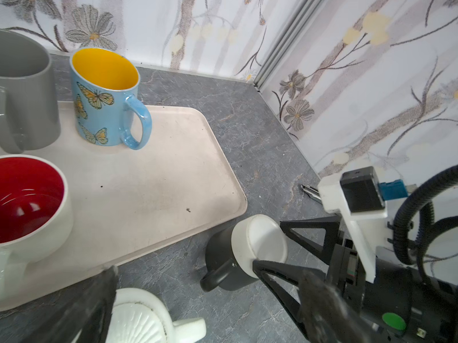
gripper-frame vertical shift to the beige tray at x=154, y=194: down: 9.1 centimeters
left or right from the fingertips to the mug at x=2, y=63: left
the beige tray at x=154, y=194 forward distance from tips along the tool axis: 20.9 centimeters
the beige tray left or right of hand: left
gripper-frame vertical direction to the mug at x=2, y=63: up
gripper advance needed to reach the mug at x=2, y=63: 19.9 centimeters
